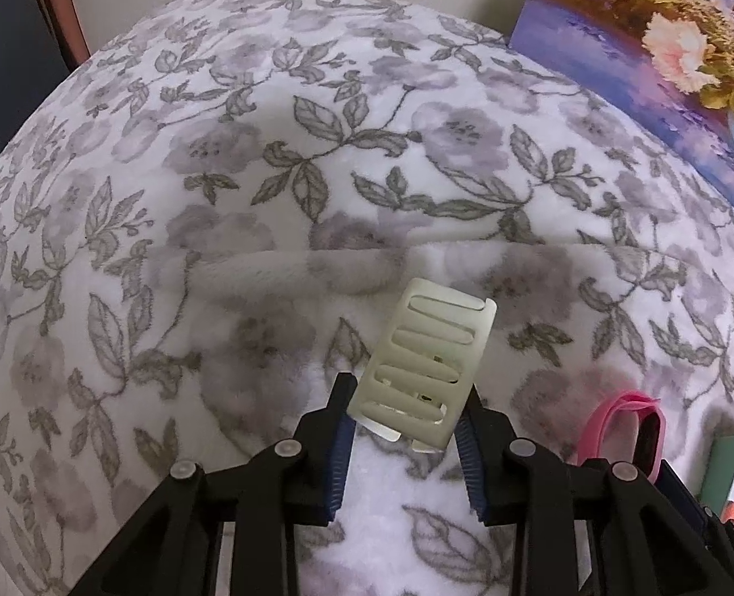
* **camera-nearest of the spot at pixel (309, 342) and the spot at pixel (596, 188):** spot at pixel (309, 342)
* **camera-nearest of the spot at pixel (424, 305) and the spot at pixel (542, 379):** spot at pixel (424, 305)
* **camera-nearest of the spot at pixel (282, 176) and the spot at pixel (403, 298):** spot at pixel (403, 298)
